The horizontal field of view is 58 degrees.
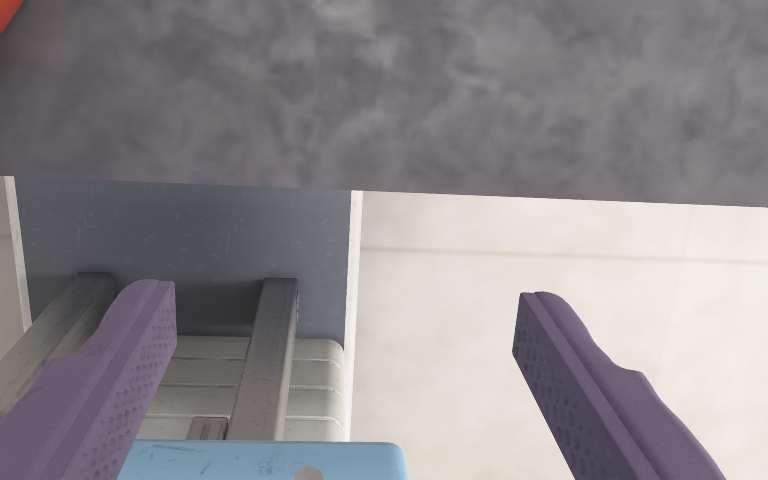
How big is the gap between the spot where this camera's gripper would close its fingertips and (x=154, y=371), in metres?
0.046

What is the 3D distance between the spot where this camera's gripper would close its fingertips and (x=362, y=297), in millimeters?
1260

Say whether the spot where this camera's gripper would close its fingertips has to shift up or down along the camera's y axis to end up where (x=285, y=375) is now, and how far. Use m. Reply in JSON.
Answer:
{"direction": "down", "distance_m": 0.152}

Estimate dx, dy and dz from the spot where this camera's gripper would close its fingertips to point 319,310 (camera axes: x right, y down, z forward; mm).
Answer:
(-101, 101, 1016)

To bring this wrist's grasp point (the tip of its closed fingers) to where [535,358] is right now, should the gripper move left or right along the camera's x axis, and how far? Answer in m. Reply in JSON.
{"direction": "right", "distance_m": 0.042}

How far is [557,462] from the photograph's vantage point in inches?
62.85

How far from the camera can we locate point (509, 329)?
1470mm

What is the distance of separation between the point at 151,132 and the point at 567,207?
103.8 cm

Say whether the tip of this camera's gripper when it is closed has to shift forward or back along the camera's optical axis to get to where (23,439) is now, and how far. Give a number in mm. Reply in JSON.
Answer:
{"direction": "back", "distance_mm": 66}

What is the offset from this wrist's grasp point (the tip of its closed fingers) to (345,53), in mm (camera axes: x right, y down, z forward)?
(-18, -147, 314)

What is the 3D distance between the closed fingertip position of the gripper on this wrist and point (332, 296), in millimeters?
1015

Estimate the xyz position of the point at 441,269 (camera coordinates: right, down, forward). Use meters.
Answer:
(0.117, 0.060, 1.413)

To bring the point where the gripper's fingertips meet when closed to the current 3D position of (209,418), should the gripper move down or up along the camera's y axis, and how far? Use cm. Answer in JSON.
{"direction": "down", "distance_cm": 18.1}

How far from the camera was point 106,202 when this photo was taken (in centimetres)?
109.6

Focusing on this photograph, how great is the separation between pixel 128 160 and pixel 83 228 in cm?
68.0

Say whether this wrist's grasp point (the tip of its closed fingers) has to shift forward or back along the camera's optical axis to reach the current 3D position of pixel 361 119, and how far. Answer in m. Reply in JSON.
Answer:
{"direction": "forward", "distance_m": 0.330}

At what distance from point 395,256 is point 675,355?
0.661 metres

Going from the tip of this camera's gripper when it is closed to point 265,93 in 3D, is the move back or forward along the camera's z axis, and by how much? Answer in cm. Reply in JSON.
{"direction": "forward", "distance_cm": 32.0}

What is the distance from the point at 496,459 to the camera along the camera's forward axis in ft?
5.192

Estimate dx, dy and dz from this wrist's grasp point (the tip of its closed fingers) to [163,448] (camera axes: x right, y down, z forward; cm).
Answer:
(-10.4, 8.7, 18.7)
